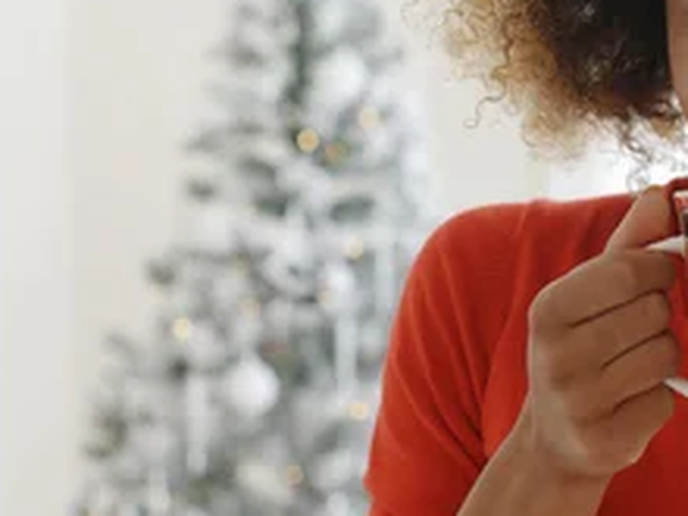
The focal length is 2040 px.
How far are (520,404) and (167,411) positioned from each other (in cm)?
198

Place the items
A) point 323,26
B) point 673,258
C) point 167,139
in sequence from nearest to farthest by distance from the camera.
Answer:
point 673,258 < point 323,26 < point 167,139

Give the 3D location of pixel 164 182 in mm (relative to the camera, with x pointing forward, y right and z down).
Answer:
(3905, -342, -143)

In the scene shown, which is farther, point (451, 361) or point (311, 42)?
point (311, 42)

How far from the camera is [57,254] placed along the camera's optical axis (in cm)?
393

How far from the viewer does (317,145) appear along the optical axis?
3.00 metres

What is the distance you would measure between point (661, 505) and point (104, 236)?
116 inches

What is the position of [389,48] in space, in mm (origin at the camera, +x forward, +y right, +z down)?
(3045, 68, -313)

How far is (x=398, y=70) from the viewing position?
136 inches

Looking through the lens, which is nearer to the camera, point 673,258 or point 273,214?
point 673,258

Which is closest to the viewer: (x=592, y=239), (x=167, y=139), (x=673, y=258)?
(x=673, y=258)

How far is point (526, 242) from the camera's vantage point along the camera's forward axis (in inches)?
45.3

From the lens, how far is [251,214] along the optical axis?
9.87 feet

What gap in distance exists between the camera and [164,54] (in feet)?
12.8

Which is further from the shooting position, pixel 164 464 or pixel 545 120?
pixel 164 464

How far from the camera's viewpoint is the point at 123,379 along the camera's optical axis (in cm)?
308

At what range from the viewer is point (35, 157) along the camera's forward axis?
3.85 m

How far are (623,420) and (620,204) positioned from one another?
0.22 meters

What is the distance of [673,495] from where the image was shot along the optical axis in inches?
41.8

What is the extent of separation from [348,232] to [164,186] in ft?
3.17

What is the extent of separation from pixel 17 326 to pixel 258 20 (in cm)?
105

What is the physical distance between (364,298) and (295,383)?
0.54 ft

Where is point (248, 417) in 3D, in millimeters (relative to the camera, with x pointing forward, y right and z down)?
(2987, -138, 232)
